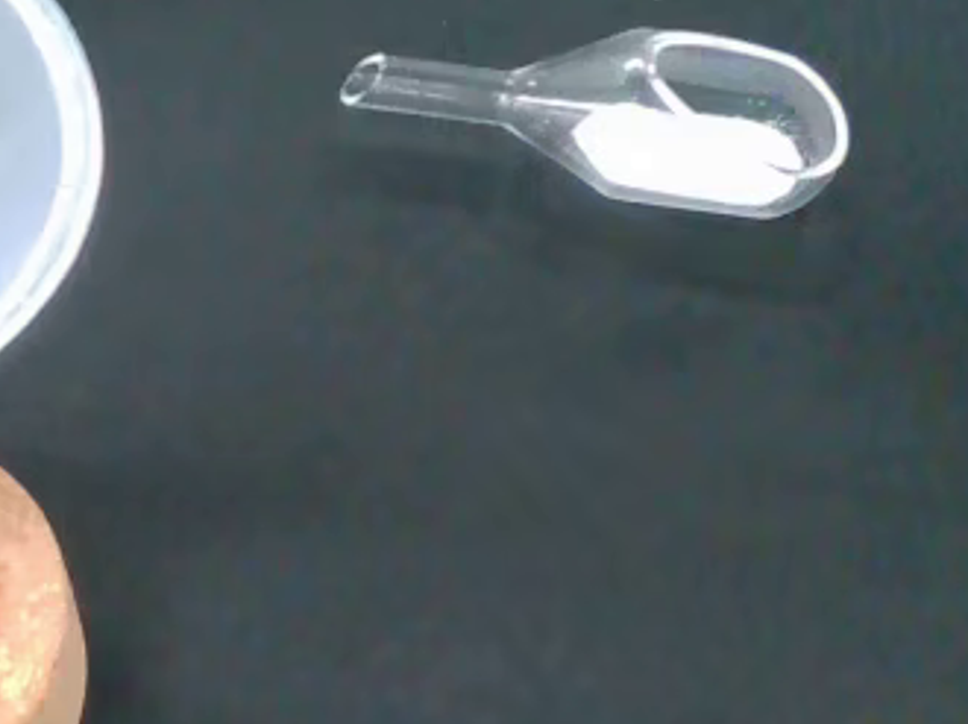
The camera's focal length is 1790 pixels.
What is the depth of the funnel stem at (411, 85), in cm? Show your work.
True size ≈ 3.4 cm
Endpoints: (349, 78), (500, 97)
Apparent size = √((500 − 349)² + (97 − 78)²) = 152 px
Depth = focal length × true size ÷ apparent size = 1790 × 3.4 ÷ 152 = 40.0 cm
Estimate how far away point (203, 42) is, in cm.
40.7
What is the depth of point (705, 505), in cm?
34.9
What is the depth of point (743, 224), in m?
0.382
